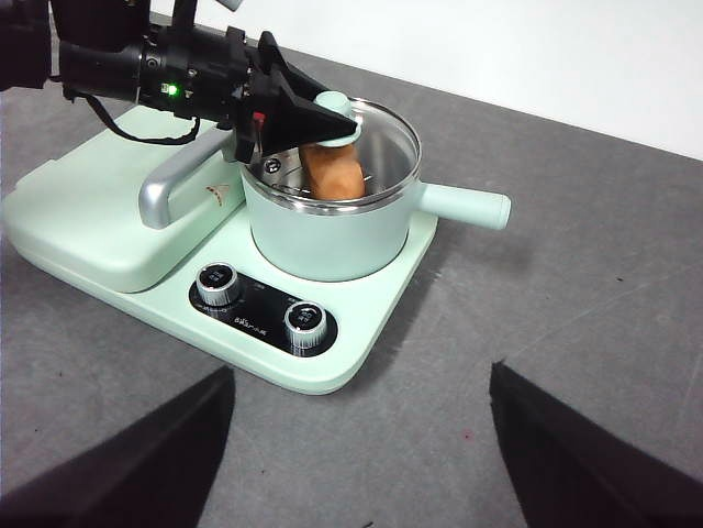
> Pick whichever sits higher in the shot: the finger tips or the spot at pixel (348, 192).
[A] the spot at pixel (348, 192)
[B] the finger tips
A
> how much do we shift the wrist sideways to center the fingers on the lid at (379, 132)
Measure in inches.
0.7 in right
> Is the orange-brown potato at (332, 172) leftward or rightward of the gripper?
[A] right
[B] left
B
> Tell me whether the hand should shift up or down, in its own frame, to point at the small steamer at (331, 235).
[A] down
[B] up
A
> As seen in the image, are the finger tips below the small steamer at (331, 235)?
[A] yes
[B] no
A
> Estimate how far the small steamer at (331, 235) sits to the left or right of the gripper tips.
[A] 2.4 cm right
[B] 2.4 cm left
B
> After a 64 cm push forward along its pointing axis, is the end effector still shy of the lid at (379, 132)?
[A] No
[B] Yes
A
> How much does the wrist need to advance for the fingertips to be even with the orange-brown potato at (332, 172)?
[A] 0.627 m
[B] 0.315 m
B
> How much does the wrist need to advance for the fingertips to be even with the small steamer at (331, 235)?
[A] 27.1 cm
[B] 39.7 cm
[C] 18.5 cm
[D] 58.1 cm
A
